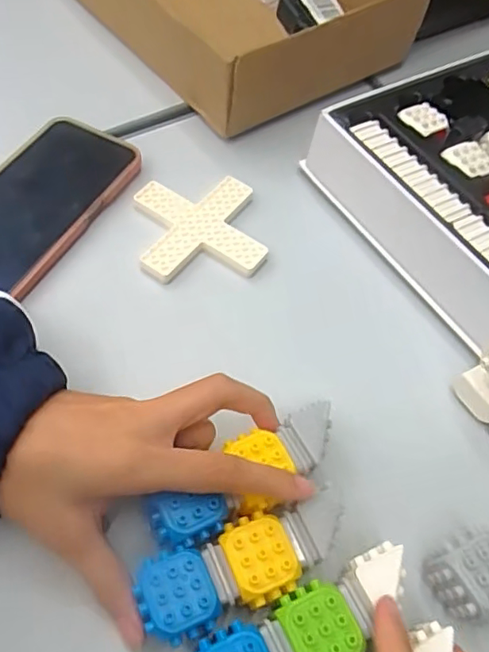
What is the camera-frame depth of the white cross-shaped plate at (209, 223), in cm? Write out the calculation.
Opposite edges: (140, 256), (267, 255)
Physical span parallel to the image plane ≈ 8.9 cm
Apparent span = √((267 − 140)² + (256 − 255)²) = 127 px
Focal length ≈ 550 px
Distance from the camera = focal length × physical span ÷ apparent span = 550 × 8.9 ÷ 127 = 38.5 cm
